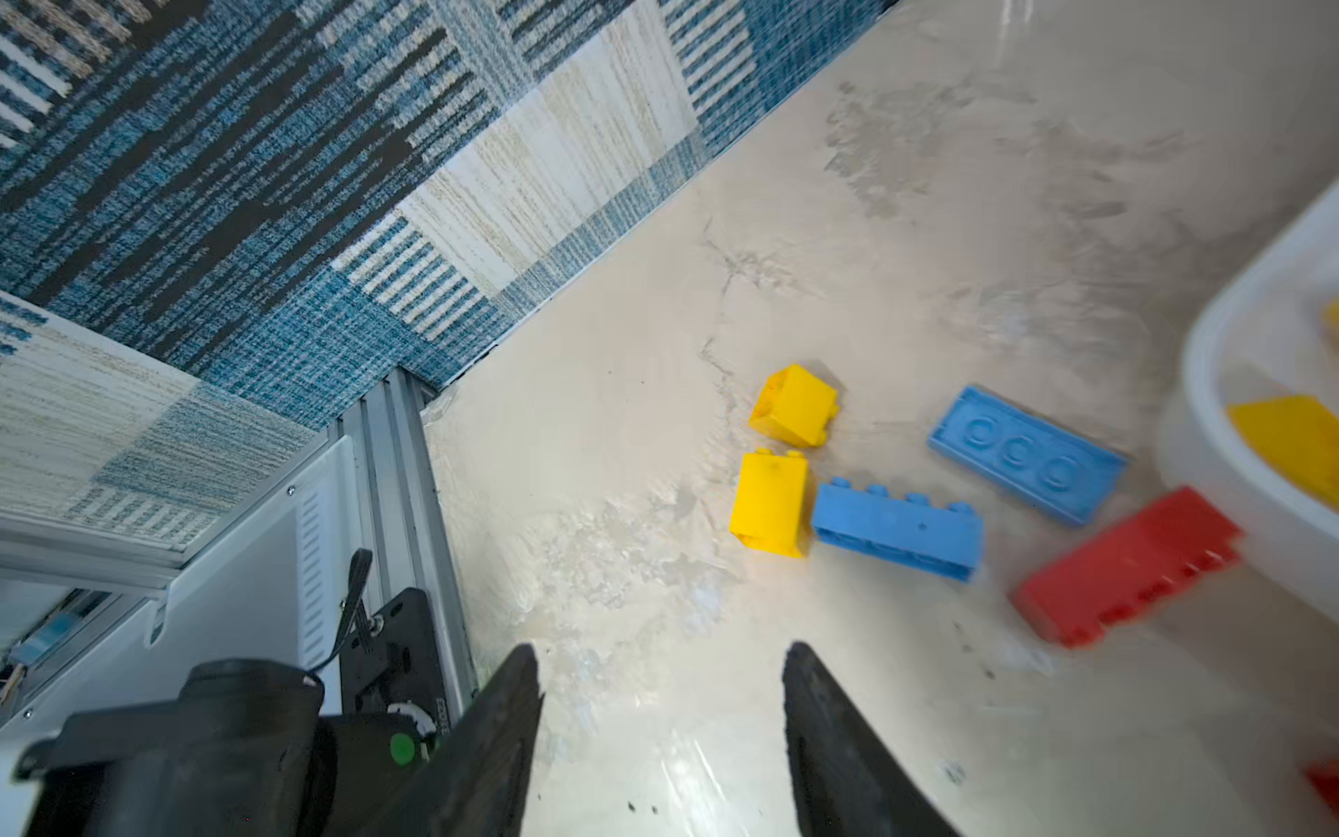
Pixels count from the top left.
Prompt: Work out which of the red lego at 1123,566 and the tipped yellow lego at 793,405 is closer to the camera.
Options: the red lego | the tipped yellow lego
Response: the red lego

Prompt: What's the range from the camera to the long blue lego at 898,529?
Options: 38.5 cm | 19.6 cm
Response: 19.6 cm

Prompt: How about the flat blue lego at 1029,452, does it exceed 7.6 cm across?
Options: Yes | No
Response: No

